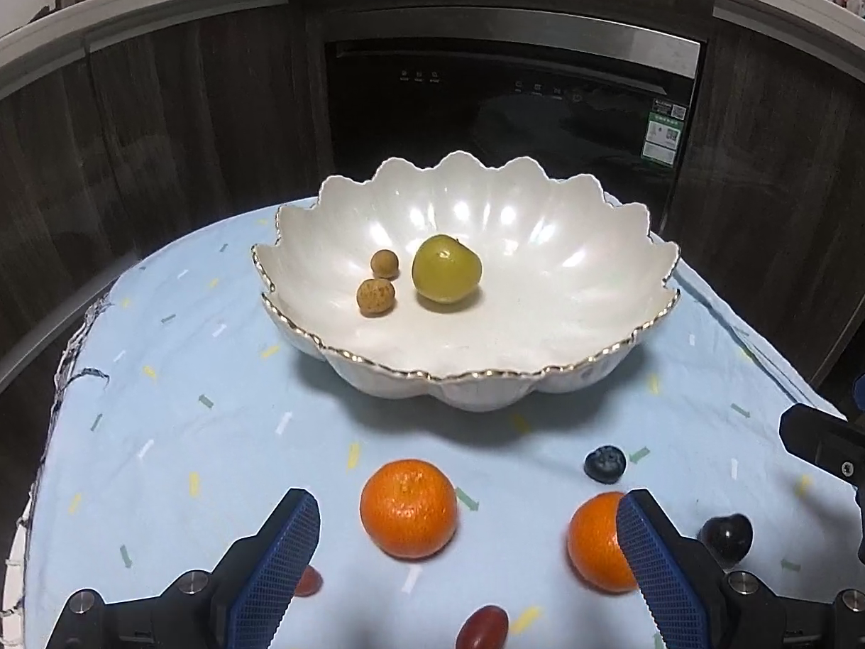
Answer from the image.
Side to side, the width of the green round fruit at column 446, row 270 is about 1.8 inches.
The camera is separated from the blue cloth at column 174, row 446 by 8.7 inches.
